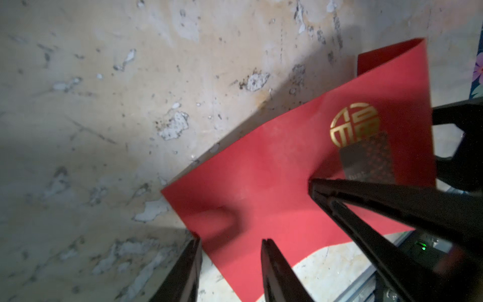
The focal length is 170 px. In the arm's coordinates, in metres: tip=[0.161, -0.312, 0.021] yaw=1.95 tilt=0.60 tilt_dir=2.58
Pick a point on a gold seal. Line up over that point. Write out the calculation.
Gold seal: pixel (354, 124)
Where the gripper would land: (228, 239)
Error right in the image ≈ 0.077 m
Error up in the image ≈ 0.064 m
Image right, in the arm's axes = (cos(yaw), sin(yaw)) = (cos(1.95), sin(1.95)) = (-0.370, 0.929)
Image up, in the arm's axes = (-sin(yaw), cos(yaw)) = (-0.929, -0.370)
Move = error right · image right + error up · image up = 0.077 · (-0.370, 0.929) + 0.064 · (-0.929, -0.370) = (-0.088, 0.048) m
Goal = tip + move = (0.161, -0.312) + (-0.088, 0.048) = (0.073, -0.264) m
Distance to move = √((-0.088)² + 0.048²) = 0.100 m
Lined up already (within 0.02 m)? 0.100 ≥ 0.02, so no
